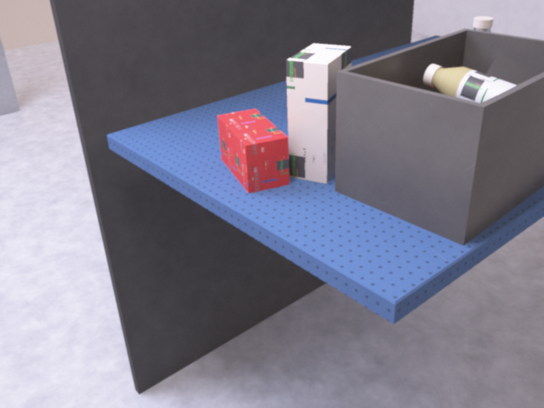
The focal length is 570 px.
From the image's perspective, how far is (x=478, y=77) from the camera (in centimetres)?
74.3

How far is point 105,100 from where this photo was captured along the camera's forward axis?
1092 millimetres

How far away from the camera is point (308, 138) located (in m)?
0.798

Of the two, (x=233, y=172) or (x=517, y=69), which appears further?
(x=233, y=172)

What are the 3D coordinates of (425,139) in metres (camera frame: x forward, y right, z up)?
(0.654, 0.175, 0.074)

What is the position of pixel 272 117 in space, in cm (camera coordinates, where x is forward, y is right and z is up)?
(106.0, 0.1, 16.0)

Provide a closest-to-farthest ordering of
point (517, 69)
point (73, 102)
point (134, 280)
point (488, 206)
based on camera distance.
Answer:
point (488, 206)
point (517, 69)
point (73, 102)
point (134, 280)

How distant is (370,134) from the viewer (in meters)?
0.712

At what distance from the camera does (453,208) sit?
66.1 centimetres

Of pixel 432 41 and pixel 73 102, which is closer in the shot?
pixel 432 41

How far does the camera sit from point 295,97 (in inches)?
30.62

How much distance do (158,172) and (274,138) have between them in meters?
0.228

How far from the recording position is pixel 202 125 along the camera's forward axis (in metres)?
1.041

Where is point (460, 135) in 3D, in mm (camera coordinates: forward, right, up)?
(619, 204, 74)

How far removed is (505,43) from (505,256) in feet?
3.910

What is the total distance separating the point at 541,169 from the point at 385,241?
0.253 m

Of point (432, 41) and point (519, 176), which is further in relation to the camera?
point (432, 41)

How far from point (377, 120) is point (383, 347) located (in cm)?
98.4

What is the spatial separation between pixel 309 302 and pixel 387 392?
1.297 ft

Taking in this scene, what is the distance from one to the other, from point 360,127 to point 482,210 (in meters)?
0.178

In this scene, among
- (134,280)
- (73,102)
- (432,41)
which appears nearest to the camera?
(432,41)

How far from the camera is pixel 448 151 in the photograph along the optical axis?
638mm

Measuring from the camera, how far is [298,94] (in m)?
0.773
